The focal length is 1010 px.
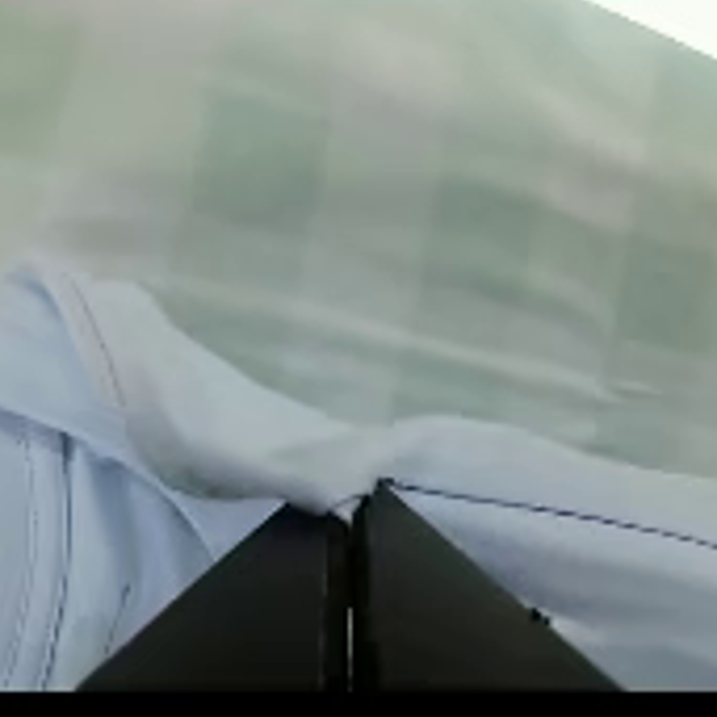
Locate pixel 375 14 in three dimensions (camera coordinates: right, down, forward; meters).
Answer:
(0.005, -0.112, 0.327)

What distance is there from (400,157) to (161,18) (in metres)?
0.085

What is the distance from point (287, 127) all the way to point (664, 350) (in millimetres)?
157

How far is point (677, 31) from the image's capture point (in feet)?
1.211

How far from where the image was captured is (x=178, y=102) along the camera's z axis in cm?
30.2

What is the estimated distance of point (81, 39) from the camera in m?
0.292

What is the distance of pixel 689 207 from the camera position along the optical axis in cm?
36.9

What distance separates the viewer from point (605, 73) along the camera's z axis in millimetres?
358

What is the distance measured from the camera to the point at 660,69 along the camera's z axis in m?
0.367

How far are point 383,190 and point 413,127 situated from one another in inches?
0.95

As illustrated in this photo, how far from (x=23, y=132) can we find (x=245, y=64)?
0.070 m

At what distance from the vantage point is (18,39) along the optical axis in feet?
0.937

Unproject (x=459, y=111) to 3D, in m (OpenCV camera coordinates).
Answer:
(0.034, -0.083, 0.335)

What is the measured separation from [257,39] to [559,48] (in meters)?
0.109

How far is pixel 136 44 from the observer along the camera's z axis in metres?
0.298

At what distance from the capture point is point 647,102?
0.365 metres

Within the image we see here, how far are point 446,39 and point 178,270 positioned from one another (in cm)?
12.1

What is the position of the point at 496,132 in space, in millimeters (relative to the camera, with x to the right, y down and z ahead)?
(47, -77, 341)
